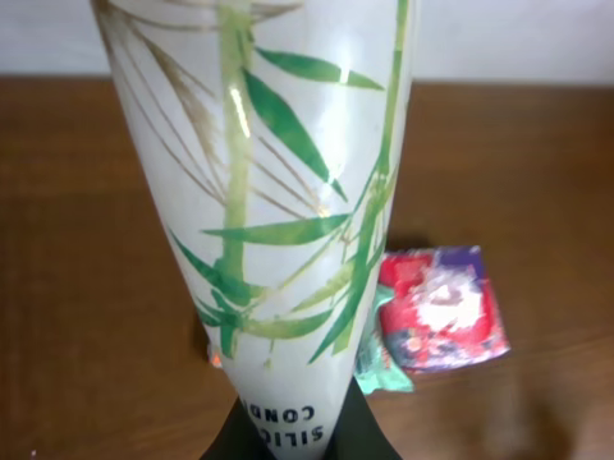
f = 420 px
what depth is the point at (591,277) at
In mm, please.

587 millimetres

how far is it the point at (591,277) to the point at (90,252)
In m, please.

0.648 metres

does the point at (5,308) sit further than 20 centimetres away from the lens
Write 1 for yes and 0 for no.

1

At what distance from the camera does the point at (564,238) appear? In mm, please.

600 millimetres

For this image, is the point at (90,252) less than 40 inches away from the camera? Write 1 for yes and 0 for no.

1

